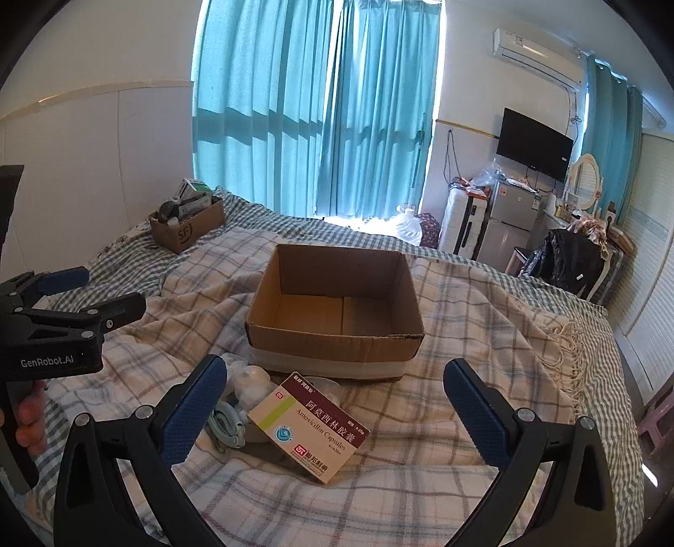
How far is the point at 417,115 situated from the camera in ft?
6.182

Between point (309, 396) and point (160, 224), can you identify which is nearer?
point (309, 396)

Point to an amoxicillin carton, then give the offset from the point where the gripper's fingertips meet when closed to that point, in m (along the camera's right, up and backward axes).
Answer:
(309,428), offset (-0.028, -0.108, -0.097)

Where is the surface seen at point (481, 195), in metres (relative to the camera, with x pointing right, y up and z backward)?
(1.061, 0.644, -1.623)

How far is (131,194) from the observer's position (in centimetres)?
60.6

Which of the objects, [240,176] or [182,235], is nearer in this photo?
[182,235]

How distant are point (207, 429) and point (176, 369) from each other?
0.431ft

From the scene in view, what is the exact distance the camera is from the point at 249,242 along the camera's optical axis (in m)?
0.635

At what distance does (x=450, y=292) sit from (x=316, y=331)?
0.292m

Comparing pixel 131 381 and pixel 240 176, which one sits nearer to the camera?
pixel 131 381

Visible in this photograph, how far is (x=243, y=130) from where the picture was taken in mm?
1099

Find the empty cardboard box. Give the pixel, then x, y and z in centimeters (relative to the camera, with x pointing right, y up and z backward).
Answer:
[334, 311], at (-0.4, -5.2, -46.8)

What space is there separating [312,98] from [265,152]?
751 mm

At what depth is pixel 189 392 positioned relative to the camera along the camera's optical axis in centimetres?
7.6

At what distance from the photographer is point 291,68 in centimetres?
123.6

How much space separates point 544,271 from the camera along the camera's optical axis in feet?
3.593

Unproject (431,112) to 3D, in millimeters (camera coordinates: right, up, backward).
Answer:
(837, 1500, -1818)

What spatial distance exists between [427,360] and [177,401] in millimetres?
387

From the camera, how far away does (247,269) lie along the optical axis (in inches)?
21.28
